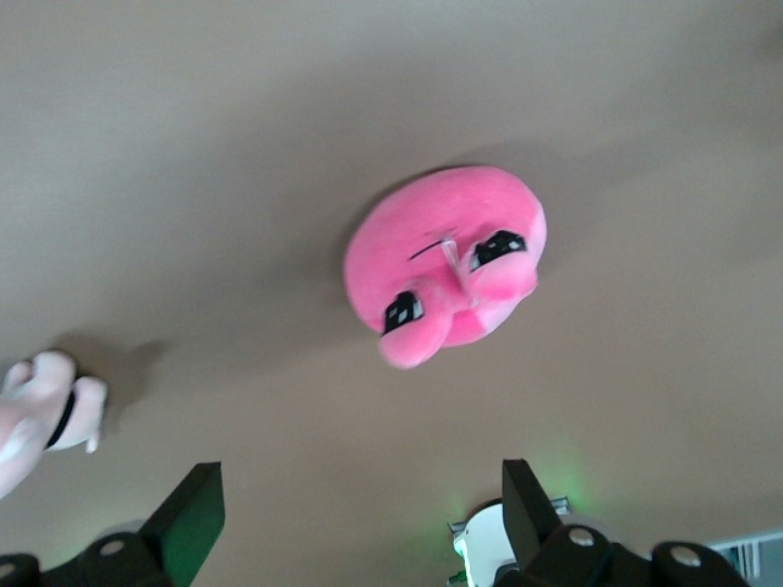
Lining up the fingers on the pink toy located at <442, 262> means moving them 1.9 inches to the right and 2.4 inches up.
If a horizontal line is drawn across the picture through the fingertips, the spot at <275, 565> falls below it.
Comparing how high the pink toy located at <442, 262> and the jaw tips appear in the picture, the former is higher.
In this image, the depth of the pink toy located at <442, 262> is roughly 14.1 inches.
